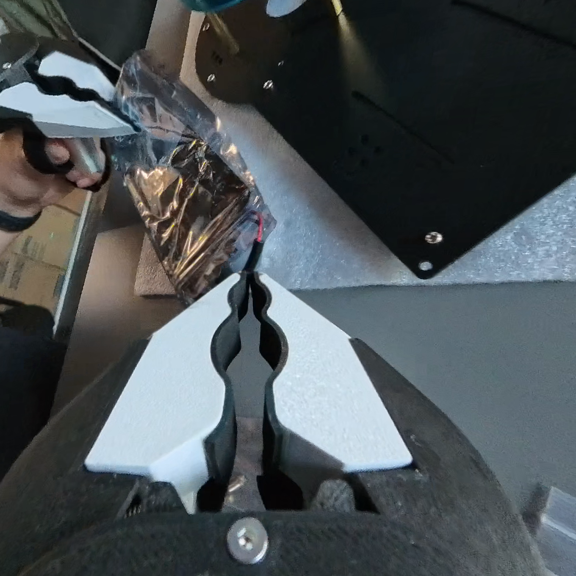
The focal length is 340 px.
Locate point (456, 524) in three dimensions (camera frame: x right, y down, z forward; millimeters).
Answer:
(27, 39, 57)

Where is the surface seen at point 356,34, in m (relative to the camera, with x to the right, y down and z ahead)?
(0.033, -0.132, 0.191)

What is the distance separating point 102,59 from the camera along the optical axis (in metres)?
1.27

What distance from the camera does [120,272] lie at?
23.9cm

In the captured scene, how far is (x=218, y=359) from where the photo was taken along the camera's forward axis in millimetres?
96

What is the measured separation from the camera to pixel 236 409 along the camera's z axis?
0.541 feet

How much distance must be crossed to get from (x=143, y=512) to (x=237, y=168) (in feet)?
0.48

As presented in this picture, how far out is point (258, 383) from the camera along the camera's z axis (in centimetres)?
16.4

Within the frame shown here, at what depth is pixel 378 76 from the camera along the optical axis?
6.95 inches

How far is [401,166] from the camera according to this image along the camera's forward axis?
0.514 ft

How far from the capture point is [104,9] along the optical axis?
123.5 cm

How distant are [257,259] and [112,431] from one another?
0.388 feet

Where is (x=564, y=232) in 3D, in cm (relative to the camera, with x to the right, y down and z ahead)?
(9.2, -1.8, 12.9)

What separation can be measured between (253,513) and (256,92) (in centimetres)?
22.4

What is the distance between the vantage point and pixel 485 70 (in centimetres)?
15.4
